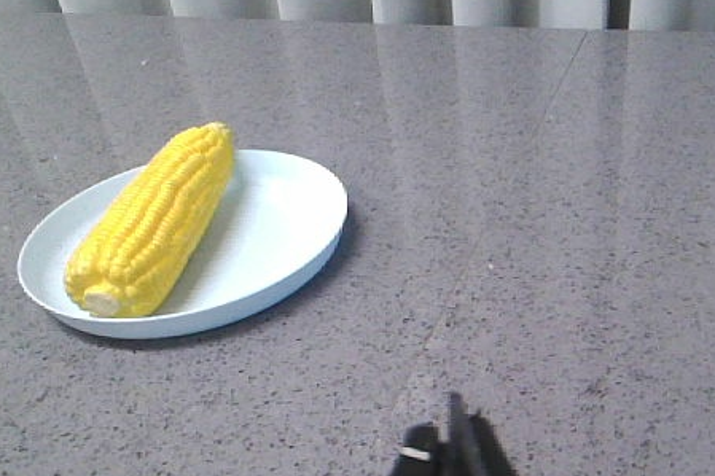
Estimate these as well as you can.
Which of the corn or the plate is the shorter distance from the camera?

corn

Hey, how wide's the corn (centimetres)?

5.0

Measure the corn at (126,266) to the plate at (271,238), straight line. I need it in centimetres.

9.8

